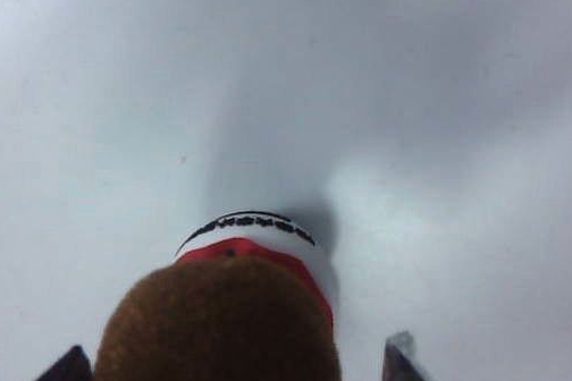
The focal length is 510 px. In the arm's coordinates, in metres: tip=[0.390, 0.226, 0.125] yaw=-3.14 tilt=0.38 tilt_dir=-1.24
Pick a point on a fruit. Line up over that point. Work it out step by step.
Fruit: at (218, 345)
Going straight down, the gripper lands at: (235, 351)
Offset right in the image ≈ 0.000 m
Offset up in the image ≈ 0.008 m
Image right, in the arm's axes = (cos(yaw), sin(yaw)) = (cos(-3.14), sin(-3.14)) = (-1.000, -0.002)
Image up, in the arm's axes = (-sin(yaw), cos(yaw)) = (0.002, -1.000)
Move = offset right × image right + offset up × image up = 0.000 × (-1.000, -0.002) + 0.008 × (0.002, -1.000) = (0.000, -0.008) m
Target = tip + move = (0.390, 0.226) + (0.000, -0.008) = (0.390, 0.218) m
Distance to move = √(0.000² + (-0.008)²) = 0.008 m
Lined up before the move (within 0.02 m)? 0.008 < 0.02, so yes
